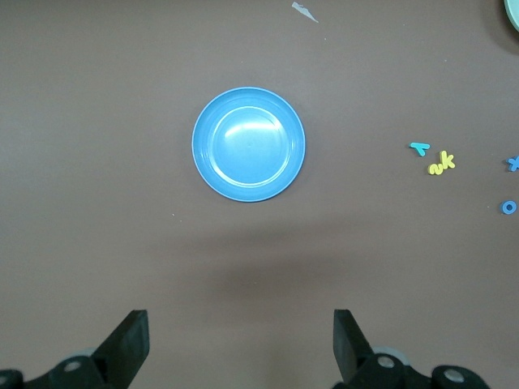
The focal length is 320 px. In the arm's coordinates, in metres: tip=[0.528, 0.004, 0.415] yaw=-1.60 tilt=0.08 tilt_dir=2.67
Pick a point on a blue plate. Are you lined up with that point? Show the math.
Blue plate: pixel (247, 133)
Going straight down, the gripper lands at: (263, 197)
Gap right in the picture ≈ -0.027 m
Gap up in the picture ≈ 0.113 m
Picture right, in the arm's axes = (cos(yaw), sin(yaw)) = (cos(-1.60), sin(-1.60)) = (-0.029, -1.000)
Picture up, in the arm's axes = (-sin(yaw), cos(yaw)) = (1.000, -0.029)
Move = gap right × picture right + gap up × picture up = -0.027 × (-0.029, -1.000) + 0.113 × (1.000, -0.029) = (0.114, 0.024) m
Goal = tip + move = (0.528, 0.004) + (0.114, 0.024) = (0.642, 0.028) m
Length of the move = √(0.114² + 0.024²) = 0.116 m
Lined up (within 0.02 m)? 0.116 ≥ 0.02, so no
